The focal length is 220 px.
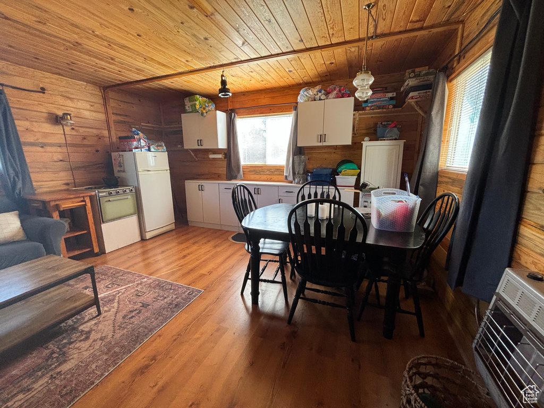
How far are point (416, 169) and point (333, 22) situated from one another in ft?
5.46

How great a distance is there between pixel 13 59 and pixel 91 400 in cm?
361

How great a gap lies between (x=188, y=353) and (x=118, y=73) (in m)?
3.54

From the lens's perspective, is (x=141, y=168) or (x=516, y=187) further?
(x=141, y=168)

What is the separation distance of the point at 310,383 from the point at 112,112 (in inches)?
180

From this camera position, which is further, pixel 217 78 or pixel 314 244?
pixel 217 78

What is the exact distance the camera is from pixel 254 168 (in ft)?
13.3

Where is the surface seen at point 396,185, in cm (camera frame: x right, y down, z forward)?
(163, -25, 285)

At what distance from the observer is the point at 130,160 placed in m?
3.26

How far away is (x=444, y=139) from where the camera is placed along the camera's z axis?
219 centimetres

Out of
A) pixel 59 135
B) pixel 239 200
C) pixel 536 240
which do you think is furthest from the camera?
pixel 59 135

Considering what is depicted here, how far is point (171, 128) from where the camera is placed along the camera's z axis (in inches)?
176

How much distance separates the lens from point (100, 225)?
290 centimetres

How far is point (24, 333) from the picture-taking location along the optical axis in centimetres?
137

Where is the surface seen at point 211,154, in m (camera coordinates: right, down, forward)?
(-1.19, -0.97, 4.22)

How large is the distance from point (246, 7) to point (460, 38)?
5.98 ft

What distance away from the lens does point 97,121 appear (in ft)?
11.4

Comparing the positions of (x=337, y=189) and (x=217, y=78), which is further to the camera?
(x=217, y=78)

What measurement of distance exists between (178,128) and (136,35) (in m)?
2.45

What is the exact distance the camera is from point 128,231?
3242 mm

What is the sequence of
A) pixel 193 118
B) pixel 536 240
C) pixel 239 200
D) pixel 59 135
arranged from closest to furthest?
pixel 536 240 < pixel 239 200 < pixel 59 135 < pixel 193 118

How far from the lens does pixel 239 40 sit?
2113mm

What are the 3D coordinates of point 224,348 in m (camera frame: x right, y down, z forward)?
(-0.32, 0.97, 1.45)
